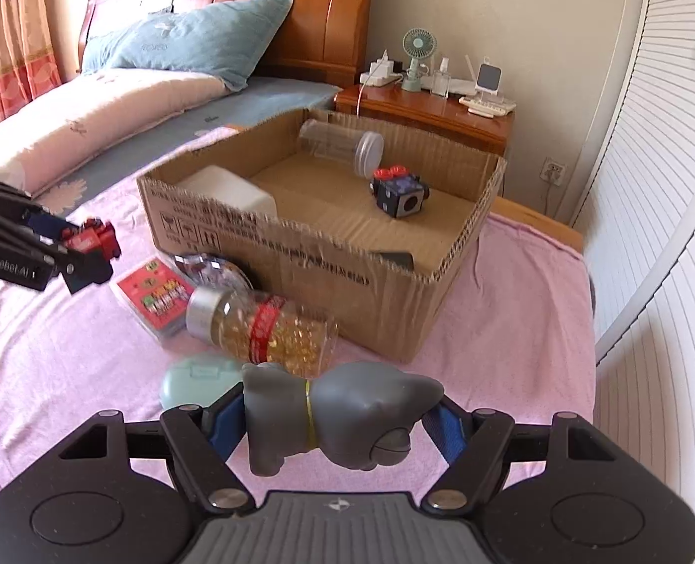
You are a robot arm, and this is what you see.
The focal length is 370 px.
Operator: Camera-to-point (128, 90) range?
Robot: 70.2 centimeters
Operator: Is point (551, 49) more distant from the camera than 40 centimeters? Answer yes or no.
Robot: yes
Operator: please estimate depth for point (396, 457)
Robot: 11.1 centimeters
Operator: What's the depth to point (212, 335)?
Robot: 21.7 centimeters
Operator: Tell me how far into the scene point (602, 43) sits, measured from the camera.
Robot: 77.5 centimeters
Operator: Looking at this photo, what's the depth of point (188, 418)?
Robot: 8.2 centimeters
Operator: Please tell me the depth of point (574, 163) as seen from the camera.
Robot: 108.2 centimeters
